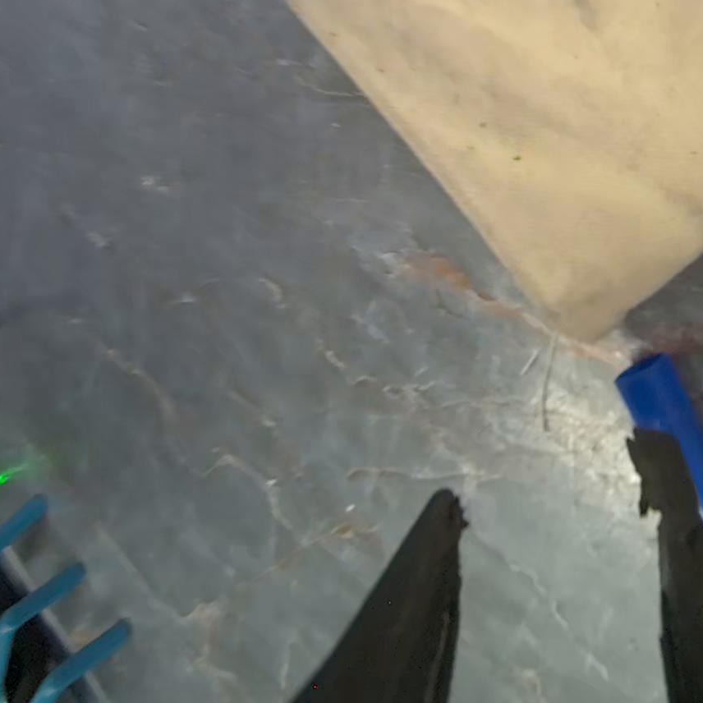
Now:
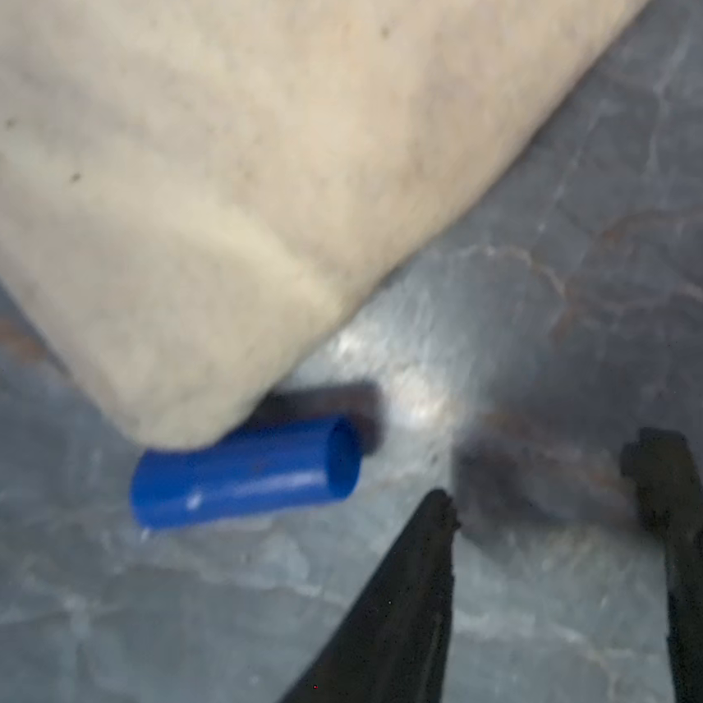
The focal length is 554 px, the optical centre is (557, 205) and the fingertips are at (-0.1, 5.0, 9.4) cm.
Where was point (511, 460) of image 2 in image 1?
out of view
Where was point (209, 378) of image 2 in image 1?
[607, 288]
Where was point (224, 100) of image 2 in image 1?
[621, 103]
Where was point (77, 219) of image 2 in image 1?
[517, 184]
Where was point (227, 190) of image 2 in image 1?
[623, 161]
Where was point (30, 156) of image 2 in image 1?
[490, 145]
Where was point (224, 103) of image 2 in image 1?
[621, 104]
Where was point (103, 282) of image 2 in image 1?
[534, 224]
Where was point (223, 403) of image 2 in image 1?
[616, 307]
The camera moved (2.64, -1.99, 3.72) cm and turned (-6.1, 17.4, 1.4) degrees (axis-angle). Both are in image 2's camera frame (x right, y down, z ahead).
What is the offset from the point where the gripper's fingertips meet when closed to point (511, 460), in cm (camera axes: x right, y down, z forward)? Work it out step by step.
In image 1: out of view, so can't triangulate
Depth ≈ 9.8 cm
Right of the camera ≈ -0.8 cm
Down from the camera ≈ 4.2 cm
From the fingertips = (right, down, depth) - fingertips = (-0.8, 4.2, 9.8) - (-0.1, 5.0, 9.4) = (-0.7, -0.8, 0.4) cm
Would closing now pinch that exact spot? maybe
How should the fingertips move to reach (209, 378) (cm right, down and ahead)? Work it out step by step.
In image 1: (607, 288)
Lens distortion: small
Without the rotation = (607, 288) rotated by (6.1, -17.4, -1.4) degrees = (438, 230)
Disparity in x = 438 - 209 = 229 px
Pixels from centre = 438 - 557 = -119 px
Depth = (focal length * move right - pixels from centre * move ahead) / disparity = (554 * 2.64 - (-119) * 3.72) / 229 = (1462.56 - (-442.68)) / 229 = 1905.24 / 229 = 8.3 cm
Right of the camera ≈ -5.2 cm
Down from the camera ≈ 2.4 cm
From the fingertips = (right, down, depth) - fingertips = (-5.2, 2.4, 8.3) - (-0.1, 5.0, 9.4) = (-5.1, -2.6, -1.1) cm
Would closing now pinch that exact spot? no
